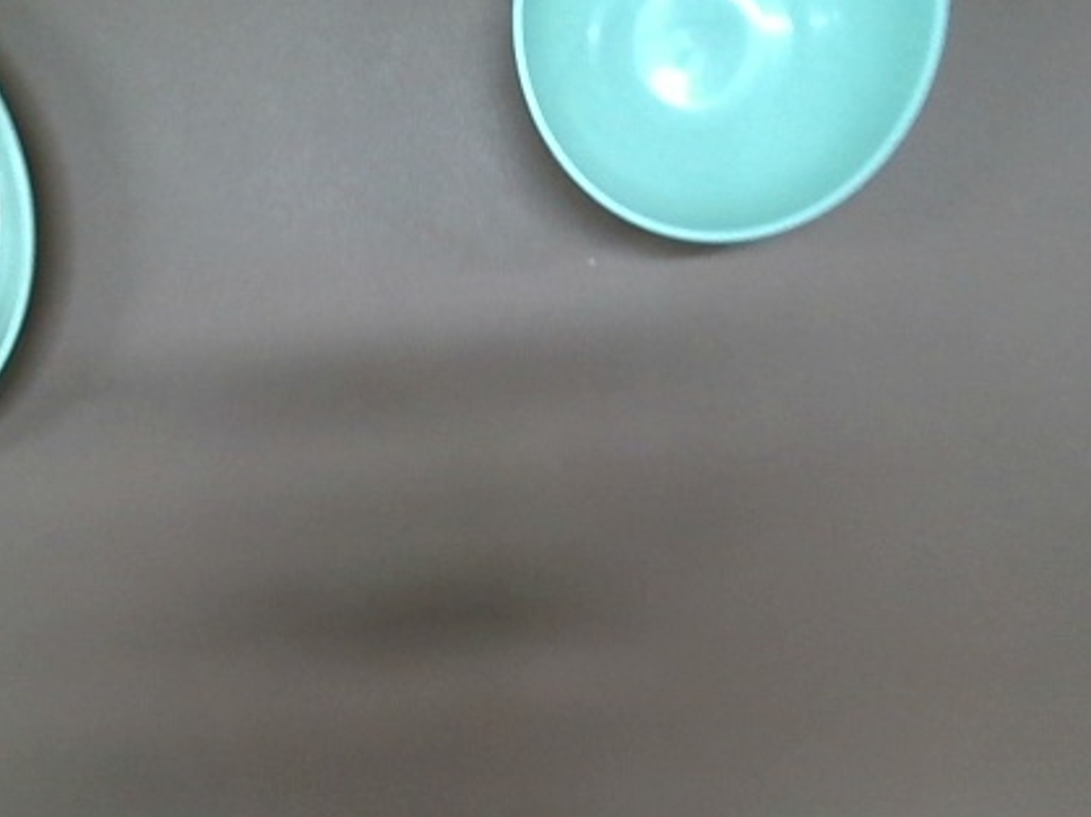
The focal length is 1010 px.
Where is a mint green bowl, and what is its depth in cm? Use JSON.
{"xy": [730, 58], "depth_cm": 35.1}
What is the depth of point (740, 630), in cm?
42.4
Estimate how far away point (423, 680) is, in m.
0.431
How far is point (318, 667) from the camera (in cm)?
43.0
